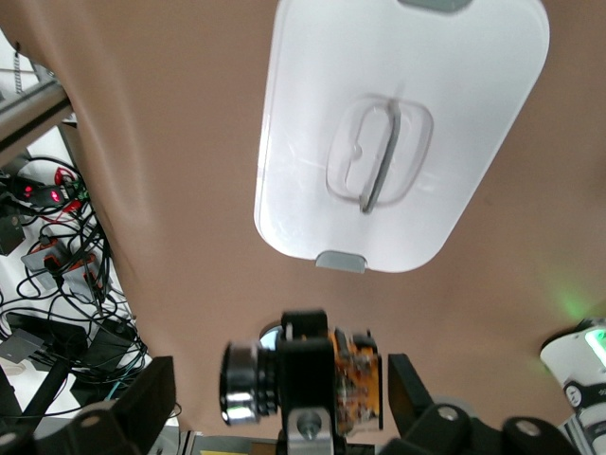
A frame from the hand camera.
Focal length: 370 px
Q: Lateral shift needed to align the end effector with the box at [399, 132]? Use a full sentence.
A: The lateral shift required before the jaws line up with the box at [399, 132] is 96 millimeters right.
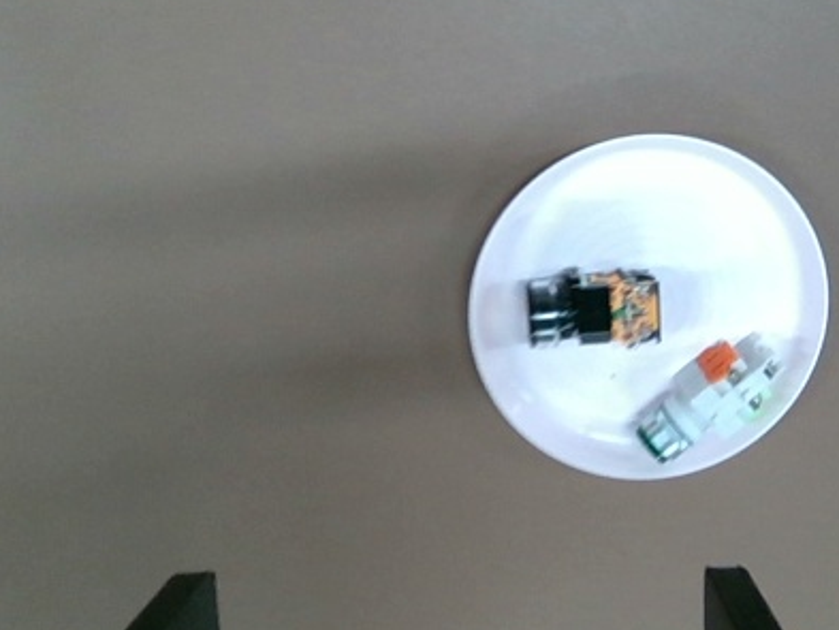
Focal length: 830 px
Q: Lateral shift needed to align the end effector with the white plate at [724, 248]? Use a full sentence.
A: The lateral shift required before the jaws line up with the white plate at [724, 248] is 123 millimeters right.
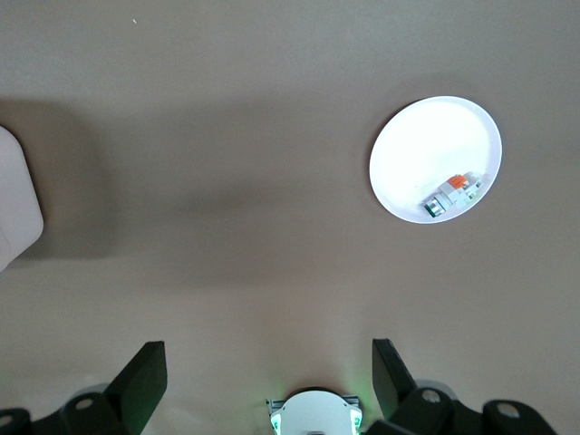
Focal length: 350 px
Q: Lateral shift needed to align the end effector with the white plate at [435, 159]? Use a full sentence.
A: The lateral shift required before the jaws line up with the white plate at [435, 159] is 221 millimeters right.
